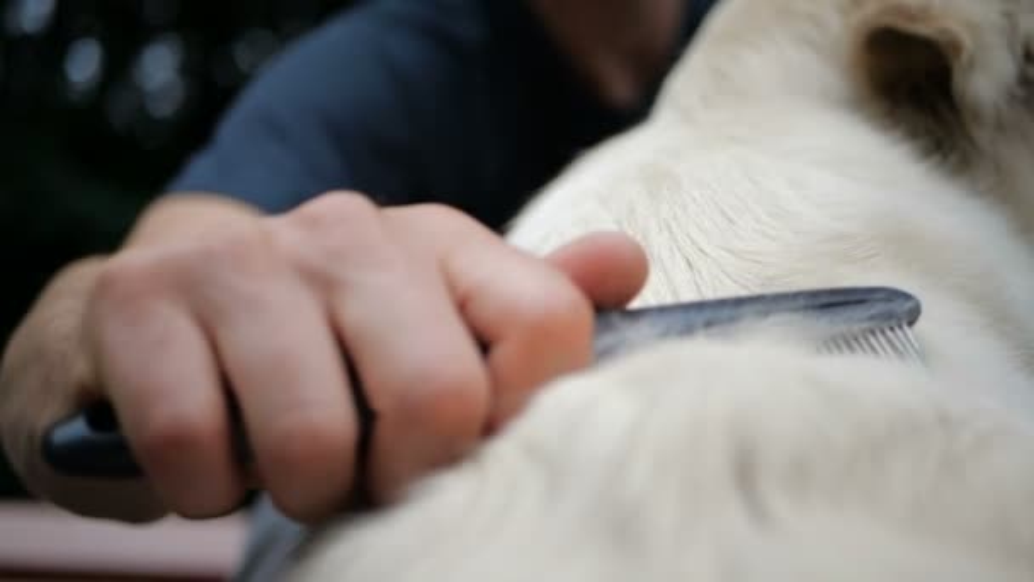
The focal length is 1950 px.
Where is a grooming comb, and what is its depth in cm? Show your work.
Location: (614, 336)
Endpoints: (43, 451), (914, 302)
Size in the image = √((914 − 43)² + (451 − 302)²) = 884 px
True size ≈ 19.5 cm
Depth = focal length × true size ÷ size in the image = 1950 × 19.5 ÷ 884 = 43.0 cm
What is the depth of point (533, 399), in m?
0.399
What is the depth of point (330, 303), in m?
0.415
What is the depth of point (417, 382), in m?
0.393
